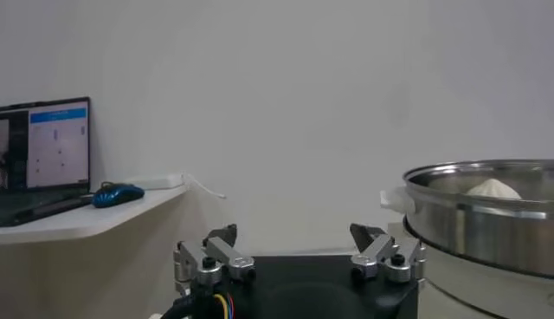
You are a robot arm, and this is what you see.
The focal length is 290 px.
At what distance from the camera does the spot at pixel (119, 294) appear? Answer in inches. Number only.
30

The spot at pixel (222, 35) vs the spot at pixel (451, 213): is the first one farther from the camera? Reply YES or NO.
YES.

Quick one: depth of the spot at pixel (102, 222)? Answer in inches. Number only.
16

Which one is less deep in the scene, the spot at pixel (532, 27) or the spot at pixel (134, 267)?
spot at pixel (532, 27)

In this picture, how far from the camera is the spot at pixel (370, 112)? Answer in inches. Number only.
27

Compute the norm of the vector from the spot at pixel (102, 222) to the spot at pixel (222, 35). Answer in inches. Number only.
20

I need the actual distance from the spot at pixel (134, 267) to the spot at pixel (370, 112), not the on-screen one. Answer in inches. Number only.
29

